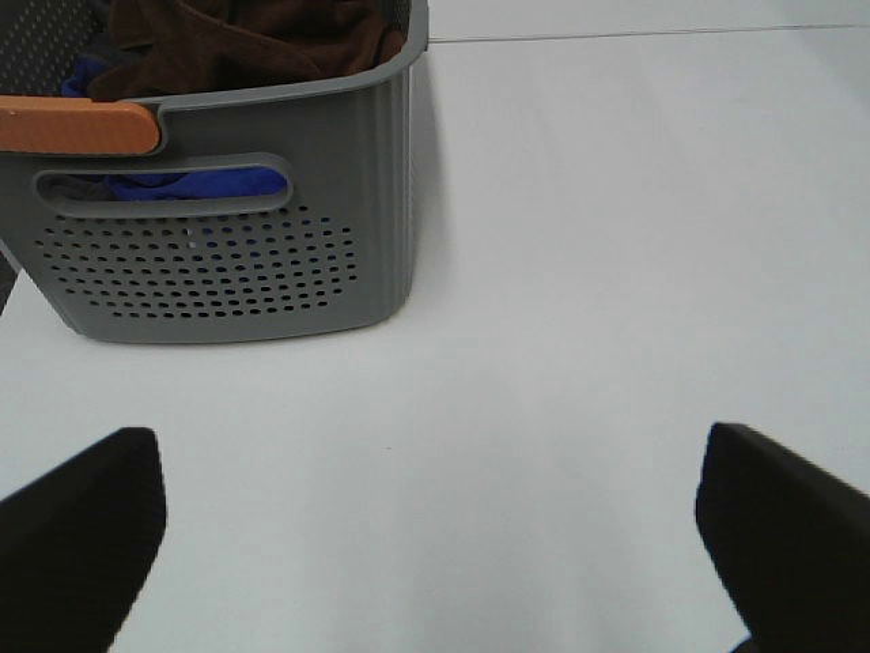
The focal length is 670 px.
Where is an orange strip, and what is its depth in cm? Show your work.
Pixel: (75, 125)
Edge pixels: (79, 154), (80, 98)
Apparent span = sqrt((80 - 79)**2 + (154 - 98)**2) = 56 px
True span ~ 2.4 cm
Distance from the camera = focal length * true span / apparent span = 670 * 2.4 / 56 = 28.7 cm
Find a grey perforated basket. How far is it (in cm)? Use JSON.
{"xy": [231, 272], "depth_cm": 37.8}
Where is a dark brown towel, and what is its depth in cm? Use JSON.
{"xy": [252, 41], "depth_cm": 42.9}
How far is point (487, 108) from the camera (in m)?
0.614
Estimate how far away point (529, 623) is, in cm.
33.0
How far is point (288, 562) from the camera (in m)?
0.350
